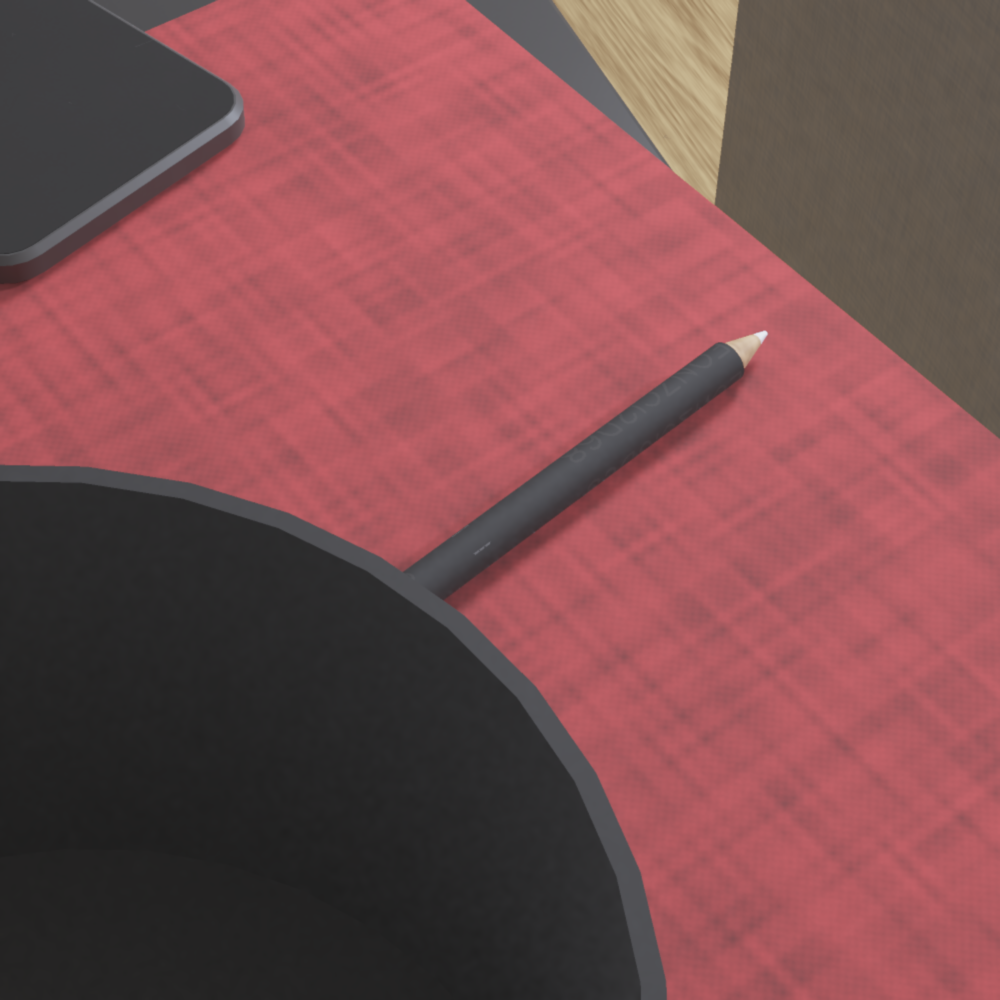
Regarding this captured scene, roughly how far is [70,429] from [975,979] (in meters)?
0.20

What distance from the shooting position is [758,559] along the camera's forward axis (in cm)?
41.9

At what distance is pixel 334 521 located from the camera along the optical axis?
1.389ft

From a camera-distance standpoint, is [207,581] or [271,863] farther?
[271,863]

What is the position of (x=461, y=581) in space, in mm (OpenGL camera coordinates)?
(-7, -15, -408)

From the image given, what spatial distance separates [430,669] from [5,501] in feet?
0.21

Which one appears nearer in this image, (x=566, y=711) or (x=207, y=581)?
(x=207, y=581)

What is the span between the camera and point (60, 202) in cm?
46.9

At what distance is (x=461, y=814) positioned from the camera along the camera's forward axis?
1.032 feet

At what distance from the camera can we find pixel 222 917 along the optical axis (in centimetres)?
36.3

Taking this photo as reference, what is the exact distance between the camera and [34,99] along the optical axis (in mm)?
491

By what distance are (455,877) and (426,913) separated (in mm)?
19

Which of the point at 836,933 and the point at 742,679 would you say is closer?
the point at 836,933

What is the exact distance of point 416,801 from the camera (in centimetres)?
32.4

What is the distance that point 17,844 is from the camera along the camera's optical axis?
36.8cm

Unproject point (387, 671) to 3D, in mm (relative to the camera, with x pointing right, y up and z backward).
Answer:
(-16, -24, -307)

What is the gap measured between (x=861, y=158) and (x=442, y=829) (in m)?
0.89

